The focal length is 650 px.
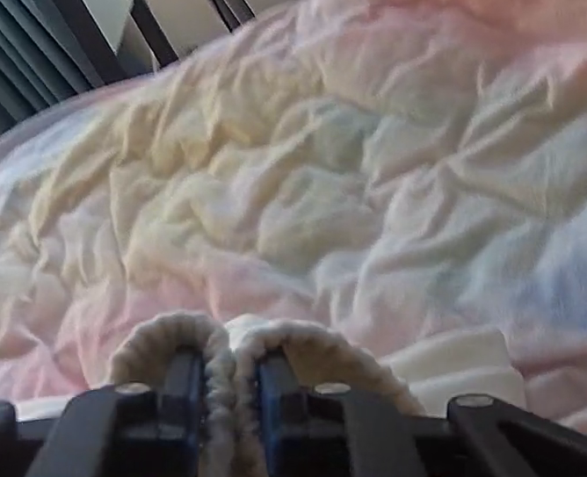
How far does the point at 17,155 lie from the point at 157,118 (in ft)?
0.758

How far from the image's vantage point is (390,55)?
471mm

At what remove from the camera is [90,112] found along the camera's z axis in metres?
0.699

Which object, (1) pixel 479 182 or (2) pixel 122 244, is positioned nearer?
(1) pixel 479 182

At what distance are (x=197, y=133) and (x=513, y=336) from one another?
0.348 metres

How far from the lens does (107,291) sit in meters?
0.488

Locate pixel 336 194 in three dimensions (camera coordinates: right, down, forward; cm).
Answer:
(2.9, -2.9, 43.8)

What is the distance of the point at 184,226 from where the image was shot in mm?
494

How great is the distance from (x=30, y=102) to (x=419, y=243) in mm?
1813

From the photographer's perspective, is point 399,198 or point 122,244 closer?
point 399,198

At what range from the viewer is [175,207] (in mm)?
515

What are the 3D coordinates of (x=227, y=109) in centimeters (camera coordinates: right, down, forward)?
(-5.6, -11.0, 54.7)

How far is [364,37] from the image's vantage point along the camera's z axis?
494mm

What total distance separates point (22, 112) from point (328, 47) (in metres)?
1.655

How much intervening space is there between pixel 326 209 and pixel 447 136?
0.093 m

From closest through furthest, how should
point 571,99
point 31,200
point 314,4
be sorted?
point 571,99 < point 314,4 < point 31,200

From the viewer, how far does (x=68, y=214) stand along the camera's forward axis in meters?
0.588

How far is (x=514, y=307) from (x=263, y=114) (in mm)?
287

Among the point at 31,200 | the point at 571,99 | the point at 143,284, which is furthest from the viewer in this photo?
the point at 31,200

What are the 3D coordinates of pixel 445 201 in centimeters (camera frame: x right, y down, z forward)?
(9.1, -2.1, 38.1)

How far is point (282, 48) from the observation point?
21.86 inches

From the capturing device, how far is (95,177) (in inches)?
23.73

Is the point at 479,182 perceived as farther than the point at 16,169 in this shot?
No
